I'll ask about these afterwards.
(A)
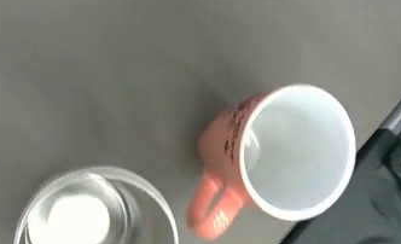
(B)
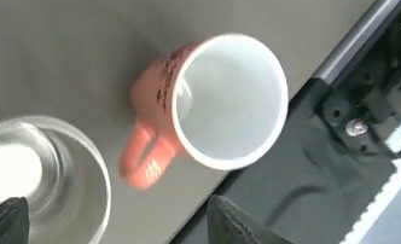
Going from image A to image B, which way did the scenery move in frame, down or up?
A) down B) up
B)
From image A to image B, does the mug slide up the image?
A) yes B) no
A)
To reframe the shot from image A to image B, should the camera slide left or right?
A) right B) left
A)
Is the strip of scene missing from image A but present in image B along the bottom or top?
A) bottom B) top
A)
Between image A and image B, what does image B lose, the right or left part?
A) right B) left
B)
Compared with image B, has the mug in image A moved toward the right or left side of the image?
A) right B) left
A)
